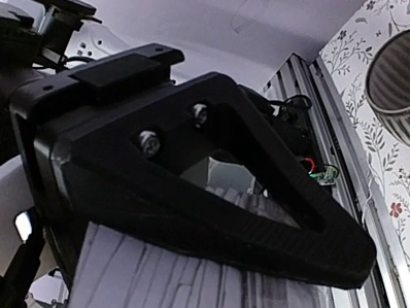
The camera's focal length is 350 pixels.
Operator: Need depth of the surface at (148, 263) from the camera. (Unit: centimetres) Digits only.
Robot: 7.8
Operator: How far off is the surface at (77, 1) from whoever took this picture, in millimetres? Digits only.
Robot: 414
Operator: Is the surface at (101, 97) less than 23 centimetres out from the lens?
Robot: Yes.
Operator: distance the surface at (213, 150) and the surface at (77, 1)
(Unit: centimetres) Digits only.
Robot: 40.1
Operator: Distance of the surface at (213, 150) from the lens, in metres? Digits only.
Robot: 0.111
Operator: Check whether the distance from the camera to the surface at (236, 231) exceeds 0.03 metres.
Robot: Yes.
